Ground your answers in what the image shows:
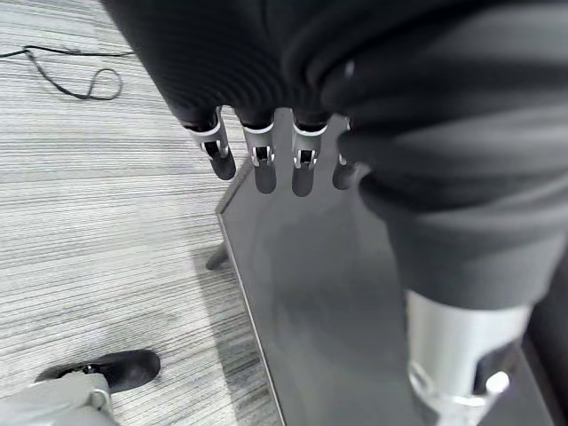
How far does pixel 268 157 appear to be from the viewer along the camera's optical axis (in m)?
0.163

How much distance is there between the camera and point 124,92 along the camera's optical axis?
0.694 m

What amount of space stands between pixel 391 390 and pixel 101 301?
532 mm

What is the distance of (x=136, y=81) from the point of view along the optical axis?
0.719 metres

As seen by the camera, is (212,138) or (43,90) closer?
(212,138)

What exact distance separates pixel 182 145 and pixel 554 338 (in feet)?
2.504

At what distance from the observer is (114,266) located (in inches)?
21.95

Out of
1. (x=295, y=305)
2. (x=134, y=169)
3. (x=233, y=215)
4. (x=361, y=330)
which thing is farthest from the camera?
(x=134, y=169)

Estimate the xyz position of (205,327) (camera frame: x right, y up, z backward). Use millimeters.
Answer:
(-182, -216, -599)

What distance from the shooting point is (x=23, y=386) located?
44.2 centimetres

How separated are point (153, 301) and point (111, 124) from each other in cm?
42.8

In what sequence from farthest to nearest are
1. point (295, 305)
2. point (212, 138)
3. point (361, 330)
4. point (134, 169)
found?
point (134, 169) → point (295, 305) → point (361, 330) → point (212, 138)

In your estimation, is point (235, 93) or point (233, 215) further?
point (233, 215)

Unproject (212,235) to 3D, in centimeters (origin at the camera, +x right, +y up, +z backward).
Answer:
(-18.9, -1.7, -67.6)

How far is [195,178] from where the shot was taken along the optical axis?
27.82 inches

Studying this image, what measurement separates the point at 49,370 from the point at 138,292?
180 mm

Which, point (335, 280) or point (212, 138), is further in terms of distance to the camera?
point (335, 280)

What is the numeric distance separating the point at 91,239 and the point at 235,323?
346mm

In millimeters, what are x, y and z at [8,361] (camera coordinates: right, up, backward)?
(-460, -219, -444)

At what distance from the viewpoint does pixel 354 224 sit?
255 millimetres

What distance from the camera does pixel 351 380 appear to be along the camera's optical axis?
0.292 m

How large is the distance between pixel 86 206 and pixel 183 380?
40.8cm

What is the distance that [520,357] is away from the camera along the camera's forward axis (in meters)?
0.168
